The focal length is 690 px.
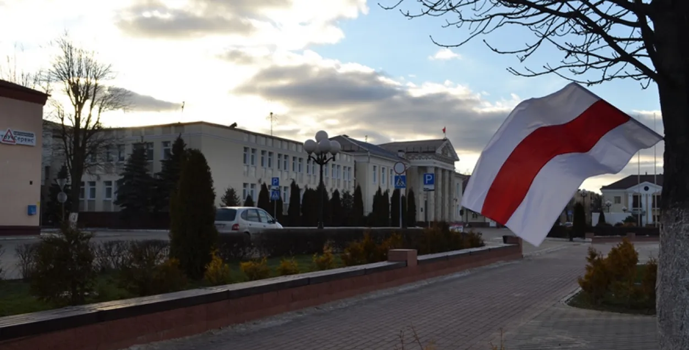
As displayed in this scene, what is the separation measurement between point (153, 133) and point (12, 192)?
2113 cm

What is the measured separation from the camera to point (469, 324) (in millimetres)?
9938

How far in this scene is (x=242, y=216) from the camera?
24.4 metres

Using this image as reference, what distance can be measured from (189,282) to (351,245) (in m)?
4.71

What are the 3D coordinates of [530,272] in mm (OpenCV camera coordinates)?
(5238, 2732, 19453)

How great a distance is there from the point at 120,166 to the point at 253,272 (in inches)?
1901

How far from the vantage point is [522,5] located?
5055mm

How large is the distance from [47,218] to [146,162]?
10.8 metres

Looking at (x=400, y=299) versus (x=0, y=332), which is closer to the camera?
(x=0, y=332)

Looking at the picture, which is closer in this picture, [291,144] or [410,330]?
[410,330]

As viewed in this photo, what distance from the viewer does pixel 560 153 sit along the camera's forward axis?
15.0 feet

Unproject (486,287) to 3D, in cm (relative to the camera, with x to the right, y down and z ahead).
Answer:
(305, 243, 1484)

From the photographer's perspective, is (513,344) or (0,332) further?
(513,344)

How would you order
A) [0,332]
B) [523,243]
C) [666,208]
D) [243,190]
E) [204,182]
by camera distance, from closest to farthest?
[666,208], [0,332], [204,182], [523,243], [243,190]

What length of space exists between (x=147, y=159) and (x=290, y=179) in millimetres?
14243

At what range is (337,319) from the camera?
32.9ft

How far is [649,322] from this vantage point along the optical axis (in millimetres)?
9992

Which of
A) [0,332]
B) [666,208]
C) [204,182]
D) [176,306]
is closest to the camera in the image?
[666,208]

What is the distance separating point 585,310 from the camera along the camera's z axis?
11.6m

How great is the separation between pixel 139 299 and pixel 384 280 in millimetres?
6406

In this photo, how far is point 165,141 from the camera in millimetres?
55312

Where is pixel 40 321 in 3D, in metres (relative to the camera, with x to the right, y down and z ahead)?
(-2.75, 1.33, 6.25)

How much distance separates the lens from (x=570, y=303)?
489 inches
